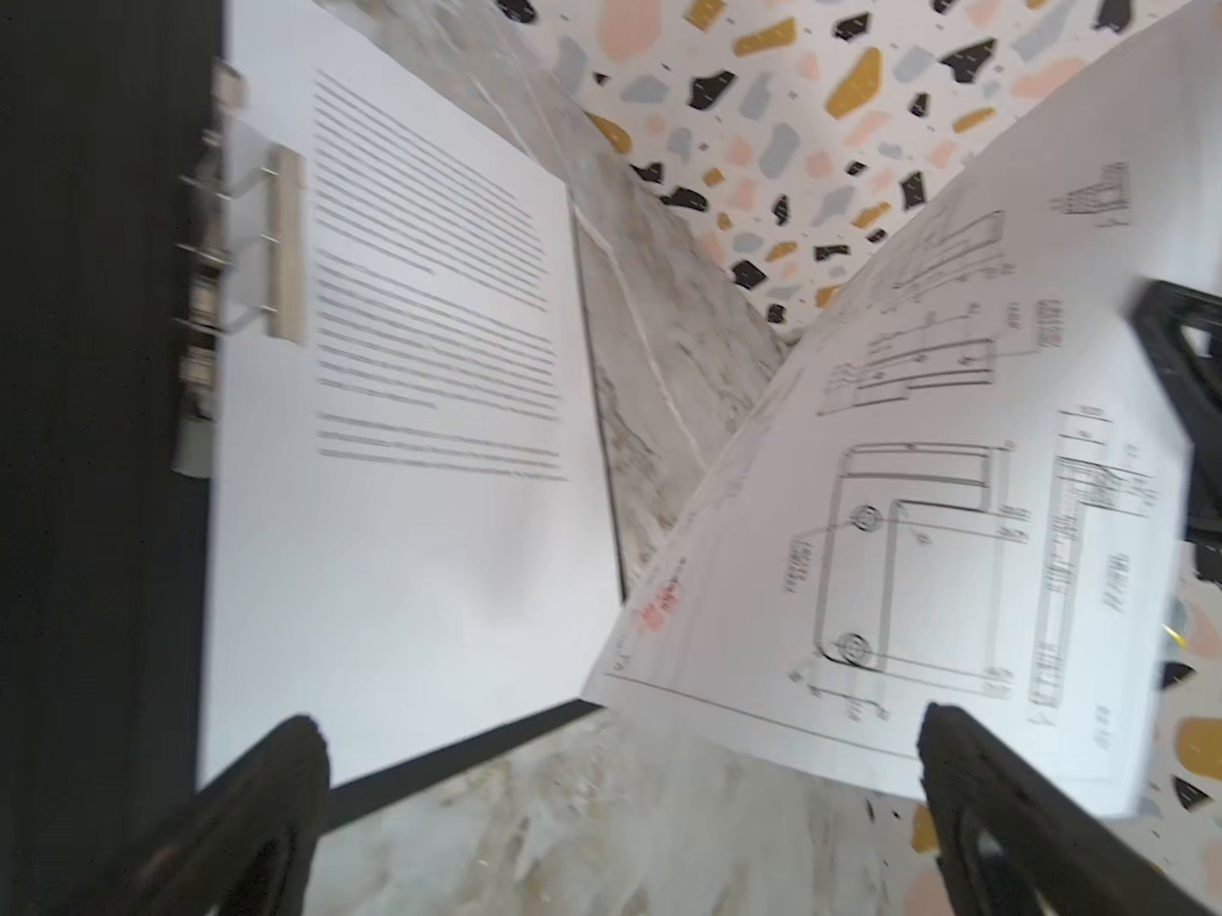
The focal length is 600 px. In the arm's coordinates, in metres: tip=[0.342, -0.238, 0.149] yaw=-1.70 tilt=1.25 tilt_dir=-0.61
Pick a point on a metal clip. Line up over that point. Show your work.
Metal clip: at (226, 245)
Going straight down, the gripper lands at: (205, 773)
Error right in the picture: about -0.043 m (measured parallel to the ground, though from here the point appears right of the landing spot)
Error up in the picture: about 0.145 m
Picture right, in the arm's axes = (cos(yaw), sin(yaw)) = (cos(-1.70), sin(-1.70)) = (-0.129, -0.992)
Picture up, in the arm's axes = (-sin(yaw), cos(yaw)) = (0.992, -0.129)
Move = error right * picture right + error up * picture up = -0.043 * (-0.129, -0.992) + 0.145 * (0.992, -0.129) = (0.149, 0.024) m
Target = tip + move = (0.342, -0.238) + (0.149, 0.024) = (0.491, -0.214) m
Distance to move = sqrt(0.149^2 + 0.024^2) = 0.151 m
Lined up already (within 0.02 m)? 0.151 >= 0.02, so no
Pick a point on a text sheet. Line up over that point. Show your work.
Text sheet: at (411, 402)
Going straight down, the gripper lands at: (205, 773)
Error right in the picture: about 0.038 m
Error up in the picture: about 0.127 m
Picture right, in the arm's axes = (cos(yaw), sin(yaw)) = (cos(-1.70), sin(-1.70)) = (-0.129, -0.992)
Picture up, in the arm's axes = (-sin(yaw), cos(yaw)) = (0.992, -0.129)
Move = error right * picture right + error up * picture up = 0.038 * (-0.129, -0.992) + 0.127 * (0.992, -0.129) = (0.121, -0.054) m
Target = tip + move = (0.342, -0.238) + (0.121, -0.054) = (0.463, -0.292) m
Distance to move = sqrt(0.121^2 + (-0.054)^2) = 0.133 m
Lined up already (within 0.02 m)? 0.133 >= 0.02, so no
